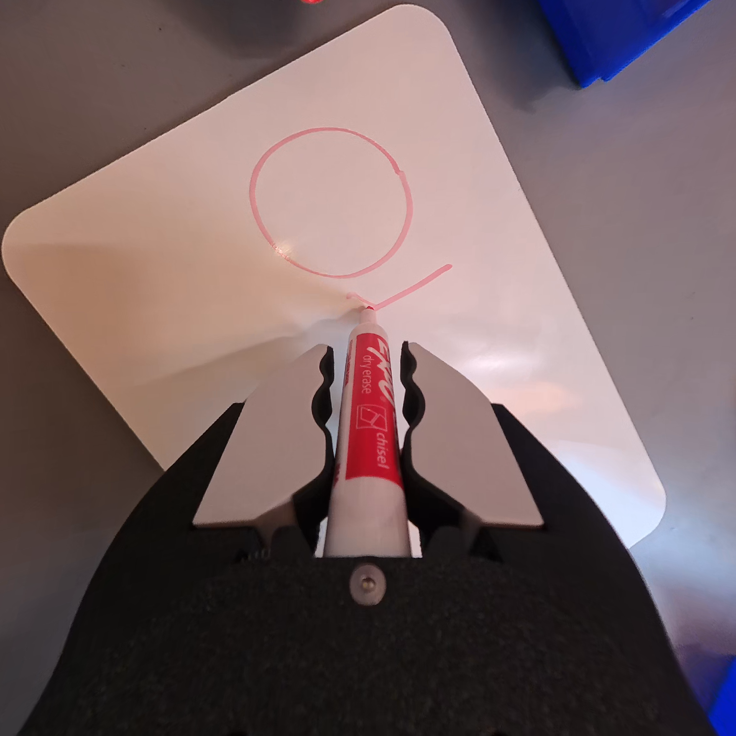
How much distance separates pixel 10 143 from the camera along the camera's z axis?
5.20 inches

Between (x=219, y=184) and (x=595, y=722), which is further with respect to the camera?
(x=219, y=184)

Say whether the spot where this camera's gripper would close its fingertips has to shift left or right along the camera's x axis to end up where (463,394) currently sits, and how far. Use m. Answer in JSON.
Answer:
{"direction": "right", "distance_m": 0.030}

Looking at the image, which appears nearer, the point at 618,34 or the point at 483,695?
the point at 483,695

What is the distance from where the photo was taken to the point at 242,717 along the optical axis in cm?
3.8

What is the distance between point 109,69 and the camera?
0.13m

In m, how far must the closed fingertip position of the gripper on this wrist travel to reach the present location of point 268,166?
0.10

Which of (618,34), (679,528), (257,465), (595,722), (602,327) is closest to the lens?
(595,722)

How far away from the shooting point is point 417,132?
0.15m

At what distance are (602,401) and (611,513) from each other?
0.07 m

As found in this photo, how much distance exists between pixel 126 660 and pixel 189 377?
0.414 ft

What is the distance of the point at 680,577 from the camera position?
0.20 m

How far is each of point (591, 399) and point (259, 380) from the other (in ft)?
0.62

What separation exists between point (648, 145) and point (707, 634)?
1.043ft

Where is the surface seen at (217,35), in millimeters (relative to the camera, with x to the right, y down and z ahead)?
(-68, -149, 138)

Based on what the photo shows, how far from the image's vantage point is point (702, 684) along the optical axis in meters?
0.21

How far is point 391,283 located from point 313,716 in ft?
0.49

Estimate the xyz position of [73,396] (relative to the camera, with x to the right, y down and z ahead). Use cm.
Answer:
(-13.9, 1.4, 14.5)

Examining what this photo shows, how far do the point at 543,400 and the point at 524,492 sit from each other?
0.13m

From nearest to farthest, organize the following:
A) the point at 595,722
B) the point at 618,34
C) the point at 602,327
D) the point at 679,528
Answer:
the point at 595,722 < the point at 618,34 < the point at 602,327 < the point at 679,528

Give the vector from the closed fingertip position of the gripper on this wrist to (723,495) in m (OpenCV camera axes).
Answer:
(0.232, 0.091, 0.058)

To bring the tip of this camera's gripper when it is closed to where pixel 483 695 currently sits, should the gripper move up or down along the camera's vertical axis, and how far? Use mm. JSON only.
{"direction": "down", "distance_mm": 50}

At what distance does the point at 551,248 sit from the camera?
0.557 feet

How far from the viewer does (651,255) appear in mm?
178

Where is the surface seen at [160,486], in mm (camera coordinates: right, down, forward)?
(-47, 27, 70)

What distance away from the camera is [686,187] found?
177mm
